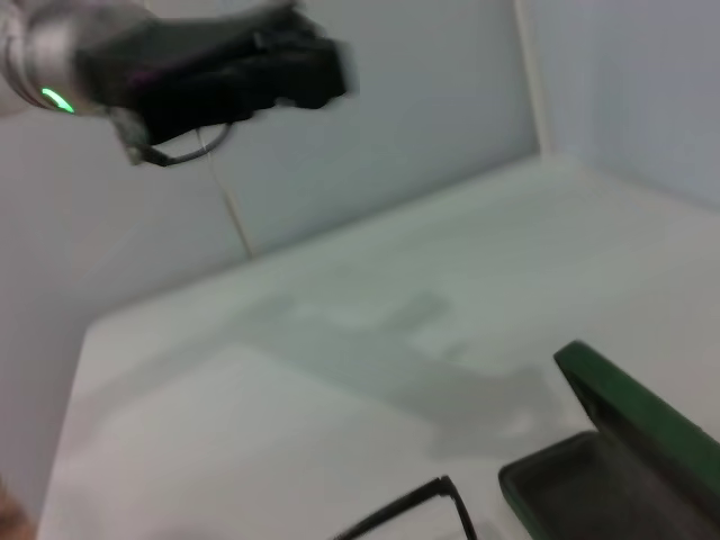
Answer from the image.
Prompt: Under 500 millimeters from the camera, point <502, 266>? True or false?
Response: false

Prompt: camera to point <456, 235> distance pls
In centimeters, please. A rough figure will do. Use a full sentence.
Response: The camera sees point <456, 235> at a depth of 76 centimeters.

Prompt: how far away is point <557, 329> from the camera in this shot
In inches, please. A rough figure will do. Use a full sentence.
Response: The estimated depth of point <557, 329> from the camera is 21 inches.

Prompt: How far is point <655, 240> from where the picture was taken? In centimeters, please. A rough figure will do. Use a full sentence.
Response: The camera sees point <655, 240> at a depth of 64 centimeters.

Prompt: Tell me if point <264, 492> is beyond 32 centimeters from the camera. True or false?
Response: true

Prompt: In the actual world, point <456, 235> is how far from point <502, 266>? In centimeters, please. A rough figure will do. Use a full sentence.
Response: The actual distance between point <456, 235> and point <502, 266> is close to 11 centimeters.

